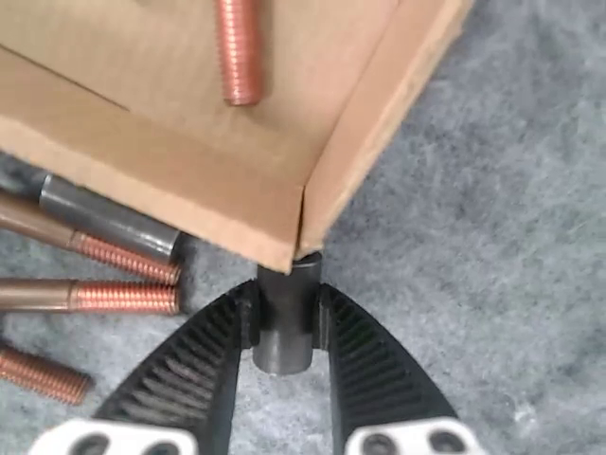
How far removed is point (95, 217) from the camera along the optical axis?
0.375ft

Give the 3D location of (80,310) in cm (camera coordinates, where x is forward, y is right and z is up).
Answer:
(12.9, -6.5, -2.6)

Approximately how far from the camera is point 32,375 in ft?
0.459

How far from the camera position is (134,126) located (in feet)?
0.350

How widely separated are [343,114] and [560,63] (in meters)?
0.059

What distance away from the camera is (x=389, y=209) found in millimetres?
128

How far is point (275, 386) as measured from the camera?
145 mm

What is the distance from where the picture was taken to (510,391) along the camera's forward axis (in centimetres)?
14.4

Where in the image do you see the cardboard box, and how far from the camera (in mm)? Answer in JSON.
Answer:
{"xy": [379, 123], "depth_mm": 77}

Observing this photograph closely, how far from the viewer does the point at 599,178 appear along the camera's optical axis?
0.403 feet

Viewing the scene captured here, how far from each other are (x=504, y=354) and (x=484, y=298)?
0.022 meters

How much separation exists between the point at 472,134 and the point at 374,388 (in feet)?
0.245

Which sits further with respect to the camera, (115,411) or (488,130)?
(488,130)

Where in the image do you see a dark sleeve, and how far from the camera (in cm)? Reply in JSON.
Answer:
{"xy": [284, 341], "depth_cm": 12.1}

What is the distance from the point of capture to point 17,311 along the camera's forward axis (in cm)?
13.0

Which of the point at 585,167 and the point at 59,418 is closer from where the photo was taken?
the point at 585,167

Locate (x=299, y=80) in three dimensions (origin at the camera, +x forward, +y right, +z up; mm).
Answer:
(114, 1, 38)

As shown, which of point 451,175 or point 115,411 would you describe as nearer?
point 115,411

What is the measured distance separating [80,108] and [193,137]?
2.9cm
